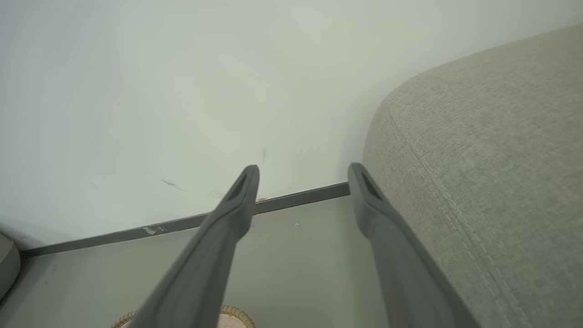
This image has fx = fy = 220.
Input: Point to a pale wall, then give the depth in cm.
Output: column 181, row 91, 40.5cm
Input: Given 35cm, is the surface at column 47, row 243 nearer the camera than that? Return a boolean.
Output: false
